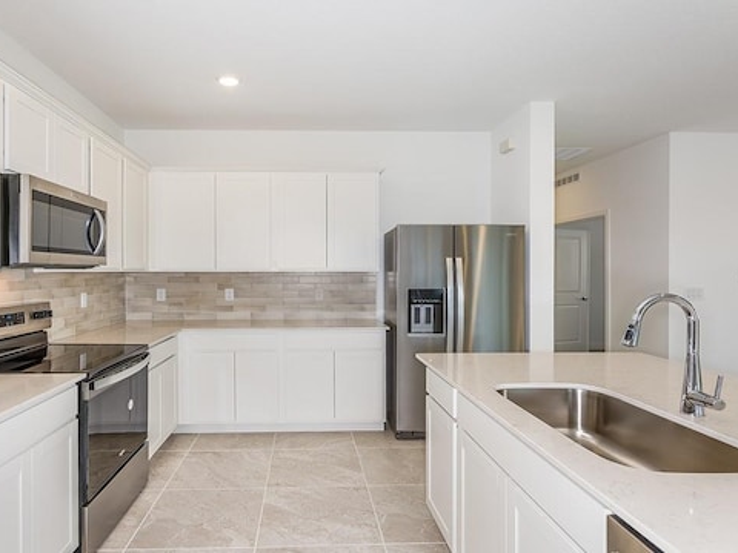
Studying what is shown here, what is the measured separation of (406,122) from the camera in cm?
409

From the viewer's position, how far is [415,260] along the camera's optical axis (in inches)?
145

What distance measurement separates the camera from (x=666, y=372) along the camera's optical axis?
7.40 ft

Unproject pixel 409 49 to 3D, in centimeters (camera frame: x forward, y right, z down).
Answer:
(275, 22, -128)

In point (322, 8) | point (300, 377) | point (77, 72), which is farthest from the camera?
point (300, 377)

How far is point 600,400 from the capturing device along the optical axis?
195 cm

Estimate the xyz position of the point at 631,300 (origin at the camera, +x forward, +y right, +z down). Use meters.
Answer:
(5.25, 2.67, 0.24)

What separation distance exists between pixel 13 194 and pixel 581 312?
22.7ft

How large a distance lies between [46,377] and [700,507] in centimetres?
220

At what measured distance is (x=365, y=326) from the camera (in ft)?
13.0

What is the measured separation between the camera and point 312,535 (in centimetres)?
238

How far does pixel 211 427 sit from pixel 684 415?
317 cm

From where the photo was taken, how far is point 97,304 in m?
3.52

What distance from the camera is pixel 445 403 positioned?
6.99 ft

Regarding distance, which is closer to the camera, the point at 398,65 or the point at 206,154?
the point at 398,65

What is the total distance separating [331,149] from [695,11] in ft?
8.66

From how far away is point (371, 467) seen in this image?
320 cm

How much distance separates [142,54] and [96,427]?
80.9 inches

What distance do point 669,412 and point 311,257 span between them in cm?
281

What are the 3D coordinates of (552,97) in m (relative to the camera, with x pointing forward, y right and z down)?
(3.65, 1.32, -1.30)

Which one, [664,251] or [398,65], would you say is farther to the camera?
[664,251]

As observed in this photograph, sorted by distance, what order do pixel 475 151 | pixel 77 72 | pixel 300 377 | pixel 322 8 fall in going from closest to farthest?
pixel 322 8 → pixel 77 72 → pixel 300 377 → pixel 475 151

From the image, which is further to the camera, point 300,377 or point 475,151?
point 475,151
